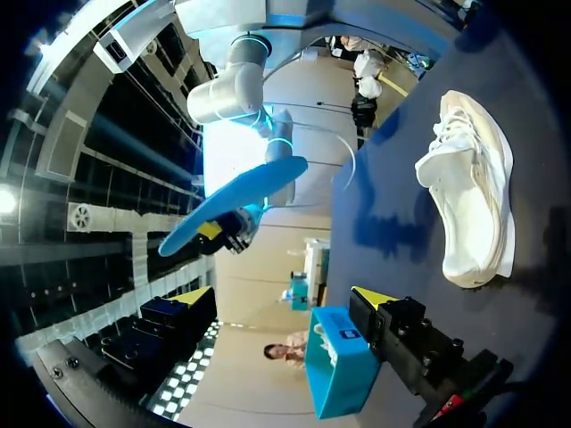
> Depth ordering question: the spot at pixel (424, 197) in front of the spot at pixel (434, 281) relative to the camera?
Nope.
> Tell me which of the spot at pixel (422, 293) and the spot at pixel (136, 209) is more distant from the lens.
spot at pixel (136, 209)
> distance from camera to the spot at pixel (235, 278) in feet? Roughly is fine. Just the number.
8
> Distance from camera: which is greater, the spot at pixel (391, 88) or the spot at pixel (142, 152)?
spot at pixel (142, 152)
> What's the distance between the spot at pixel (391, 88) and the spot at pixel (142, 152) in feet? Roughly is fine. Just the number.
16
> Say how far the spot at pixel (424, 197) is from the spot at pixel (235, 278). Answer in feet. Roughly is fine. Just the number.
8
